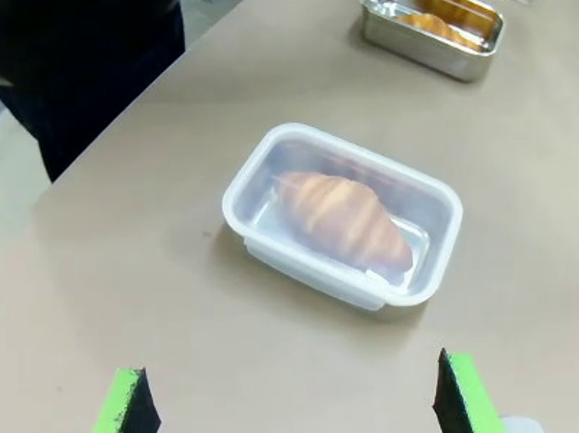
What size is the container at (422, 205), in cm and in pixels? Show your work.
Actual span ~ 19.6 cm
Edges: (237, 175), (446, 263)
Apparent span = sqrt((446 - 237)**2 + (263 - 175)**2) = 227 px
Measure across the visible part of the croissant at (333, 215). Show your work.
Actual span ~ 13.2 cm
Edges: (278, 192), (407, 246)
Apparent span = sqrt((407 - 278)**2 + (246 - 192)**2) = 140 px
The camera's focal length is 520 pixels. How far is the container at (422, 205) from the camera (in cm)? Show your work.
Depth = focal length * actual span / apparent span = 520 * 19.6 / 227 = 44.9 cm
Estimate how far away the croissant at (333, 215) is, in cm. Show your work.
Depth = focal length * actual span / apparent span = 520 * 13.2 / 140 = 49.0 cm
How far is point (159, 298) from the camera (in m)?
0.44
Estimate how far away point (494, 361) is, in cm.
42.9
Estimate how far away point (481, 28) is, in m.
0.66
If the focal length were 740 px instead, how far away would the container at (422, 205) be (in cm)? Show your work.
Depth = focal length * actual span / apparent span = 740 * 19.6 / 227 = 63.9 cm
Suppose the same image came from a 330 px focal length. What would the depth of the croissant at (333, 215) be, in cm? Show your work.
Depth = focal length * actual span / apparent span = 330 * 13.2 / 140 = 31.1 cm
